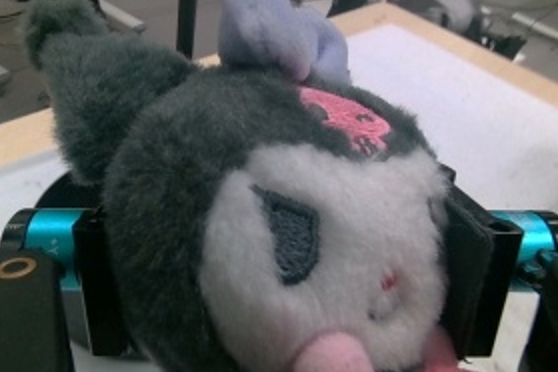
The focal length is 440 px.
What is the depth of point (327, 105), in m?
0.081
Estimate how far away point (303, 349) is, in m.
0.064
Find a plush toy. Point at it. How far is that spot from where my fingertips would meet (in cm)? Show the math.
Where the fingertips would meet: at (275, 210), depth ≈ 11.4 cm
Plush toy: at (269, 177), depth ≈ 6.8 cm
Ahead = object depth − fingertip depth = 6.8 − 11.4 = -4.6 cm
Right of the fingertips ≈ -0.5 cm
Down from the fingertips ≈ -0.8 cm
Straight-line distance = √(ahead² + right² + down²) = √((-4.6)² + (-0.5)² + (-0.8)²) = 4.7 cm
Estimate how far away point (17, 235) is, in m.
0.087
